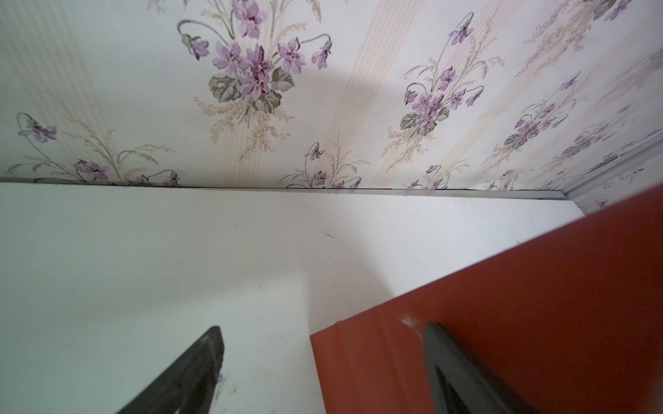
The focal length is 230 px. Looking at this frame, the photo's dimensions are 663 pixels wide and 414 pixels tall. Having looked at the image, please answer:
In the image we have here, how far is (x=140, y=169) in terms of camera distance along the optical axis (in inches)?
9.09

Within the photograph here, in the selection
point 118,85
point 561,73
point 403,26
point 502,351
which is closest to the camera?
point 502,351

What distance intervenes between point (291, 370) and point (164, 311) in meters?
0.111

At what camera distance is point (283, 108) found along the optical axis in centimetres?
22.9

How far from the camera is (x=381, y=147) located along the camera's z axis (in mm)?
316

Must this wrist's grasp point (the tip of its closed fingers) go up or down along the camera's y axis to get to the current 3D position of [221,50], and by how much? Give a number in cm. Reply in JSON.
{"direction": "up", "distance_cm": 16.0}

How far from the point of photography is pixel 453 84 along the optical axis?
27.2 centimetres

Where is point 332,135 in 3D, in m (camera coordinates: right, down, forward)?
(0.006, -0.076, 0.273)

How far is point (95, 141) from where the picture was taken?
0.200m

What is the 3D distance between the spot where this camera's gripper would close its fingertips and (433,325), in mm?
42

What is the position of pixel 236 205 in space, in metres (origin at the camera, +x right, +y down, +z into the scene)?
(-0.099, 0.002, 0.253)

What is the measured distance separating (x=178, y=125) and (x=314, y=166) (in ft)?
0.497

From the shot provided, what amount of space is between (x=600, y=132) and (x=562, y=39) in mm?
361

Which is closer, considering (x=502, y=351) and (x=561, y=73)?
(x=502, y=351)

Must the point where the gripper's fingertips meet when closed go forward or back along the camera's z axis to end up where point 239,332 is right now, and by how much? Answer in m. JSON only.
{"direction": "forward", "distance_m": 0.099}

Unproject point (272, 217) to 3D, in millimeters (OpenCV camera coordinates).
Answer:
(-62, 14, 262)

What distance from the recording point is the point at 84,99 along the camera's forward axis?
17.4cm

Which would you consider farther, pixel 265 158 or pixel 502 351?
pixel 265 158

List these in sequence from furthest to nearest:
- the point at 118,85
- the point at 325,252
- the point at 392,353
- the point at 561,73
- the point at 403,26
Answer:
the point at 561,73, the point at 325,252, the point at 403,26, the point at 118,85, the point at 392,353

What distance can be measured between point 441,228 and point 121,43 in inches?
15.89

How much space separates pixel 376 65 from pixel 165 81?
0.182 m

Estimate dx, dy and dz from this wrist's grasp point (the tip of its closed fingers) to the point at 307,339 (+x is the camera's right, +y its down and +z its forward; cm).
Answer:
(-1.8, 6.4, 11.4)

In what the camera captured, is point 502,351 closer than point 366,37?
Yes

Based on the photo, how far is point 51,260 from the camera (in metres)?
0.173

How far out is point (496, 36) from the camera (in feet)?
0.785

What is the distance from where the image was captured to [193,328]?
18.4 centimetres

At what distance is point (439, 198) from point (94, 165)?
1.477 ft
